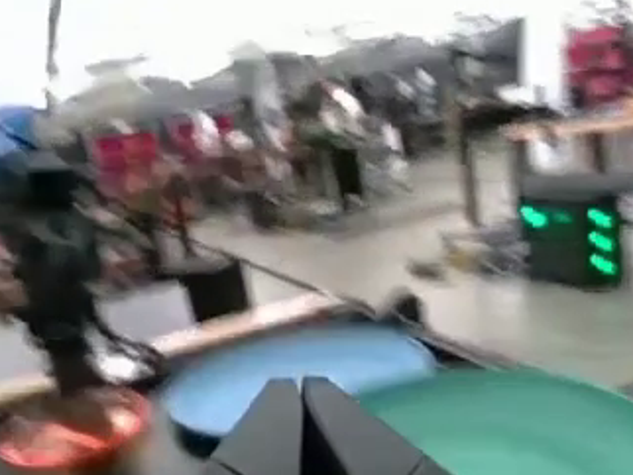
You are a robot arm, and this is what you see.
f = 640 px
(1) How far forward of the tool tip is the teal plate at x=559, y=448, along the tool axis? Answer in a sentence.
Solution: The remaining forward travel before the fingers are even with the teal plate at x=559, y=448 is 293mm.
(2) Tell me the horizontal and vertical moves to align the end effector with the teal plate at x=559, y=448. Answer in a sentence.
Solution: Getting the TCP in line with the teal plate at x=559, y=448 takes 215mm to the right and 189mm down.
